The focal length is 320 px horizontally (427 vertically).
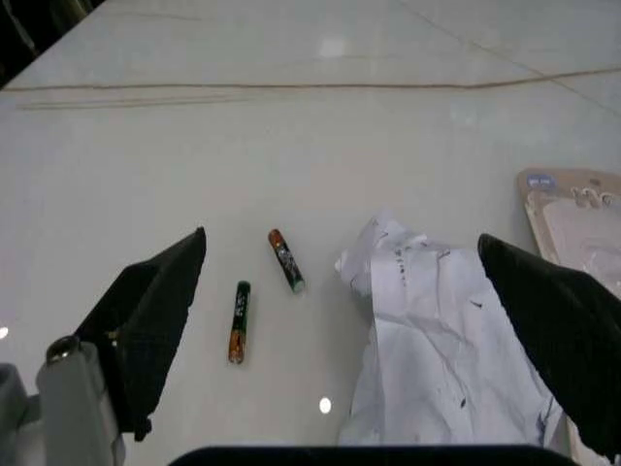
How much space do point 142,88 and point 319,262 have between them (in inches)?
11.54

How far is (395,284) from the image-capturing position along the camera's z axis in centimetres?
16.6

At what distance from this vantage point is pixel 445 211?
25.0 cm

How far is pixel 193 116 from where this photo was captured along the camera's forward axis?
0.345 m

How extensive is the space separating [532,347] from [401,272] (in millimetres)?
82

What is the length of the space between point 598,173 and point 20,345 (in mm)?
449

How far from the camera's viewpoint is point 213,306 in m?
0.226

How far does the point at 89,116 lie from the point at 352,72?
0.304 m

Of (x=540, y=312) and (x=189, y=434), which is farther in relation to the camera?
(x=189, y=434)

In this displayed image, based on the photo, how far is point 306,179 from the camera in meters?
0.282

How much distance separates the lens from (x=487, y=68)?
342 millimetres

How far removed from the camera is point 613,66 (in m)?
0.322

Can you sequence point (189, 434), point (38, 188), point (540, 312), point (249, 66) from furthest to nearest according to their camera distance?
point (249, 66) > point (38, 188) > point (189, 434) > point (540, 312)

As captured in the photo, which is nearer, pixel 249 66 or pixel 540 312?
pixel 540 312

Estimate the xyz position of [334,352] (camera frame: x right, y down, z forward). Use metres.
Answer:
(0.019, 0.058, 0.202)

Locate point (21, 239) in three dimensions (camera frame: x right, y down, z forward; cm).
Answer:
(-24.7, 0.6, 27.3)

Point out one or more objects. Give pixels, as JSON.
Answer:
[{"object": "crumpled white paper", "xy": [437, 340]}]

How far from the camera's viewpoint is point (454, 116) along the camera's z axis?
1.006ft
